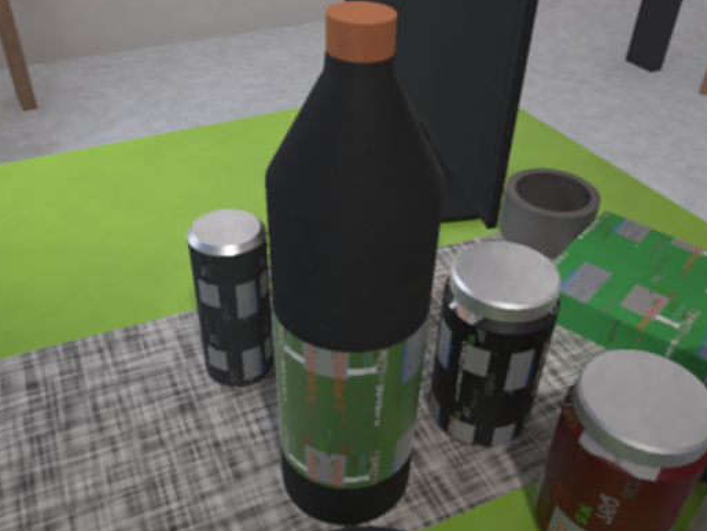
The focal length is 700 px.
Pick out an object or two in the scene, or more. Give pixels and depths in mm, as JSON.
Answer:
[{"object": "bottle", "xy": [352, 275], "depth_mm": 323}, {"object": "monitor", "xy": [459, 54], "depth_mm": 546}, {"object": "book", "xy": [667, 294], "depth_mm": 591}, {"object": "jar", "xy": [493, 340], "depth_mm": 433}]

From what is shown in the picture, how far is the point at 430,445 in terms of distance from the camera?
500 millimetres

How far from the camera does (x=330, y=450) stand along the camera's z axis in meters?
0.403

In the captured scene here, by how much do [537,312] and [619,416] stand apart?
0.083 metres

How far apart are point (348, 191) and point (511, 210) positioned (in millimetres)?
416

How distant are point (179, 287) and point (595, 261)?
0.378 m

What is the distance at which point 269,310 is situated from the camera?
1.695 feet

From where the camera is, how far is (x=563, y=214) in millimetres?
662

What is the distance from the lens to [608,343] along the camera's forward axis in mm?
581

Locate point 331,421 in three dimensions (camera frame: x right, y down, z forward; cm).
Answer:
(-1.2, 8.7, 38.7)

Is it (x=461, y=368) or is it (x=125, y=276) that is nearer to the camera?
(x=461, y=368)

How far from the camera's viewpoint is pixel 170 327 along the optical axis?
1.946ft

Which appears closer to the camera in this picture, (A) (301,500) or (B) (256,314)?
(A) (301,500)

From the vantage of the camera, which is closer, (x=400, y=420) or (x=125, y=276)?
(x=400, y=420)

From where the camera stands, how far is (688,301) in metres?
0.584

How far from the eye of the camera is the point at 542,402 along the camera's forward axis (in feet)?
1.753

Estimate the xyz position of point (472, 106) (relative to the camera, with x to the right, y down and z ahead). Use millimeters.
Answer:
(91, -121, 528)

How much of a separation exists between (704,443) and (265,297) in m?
0.295
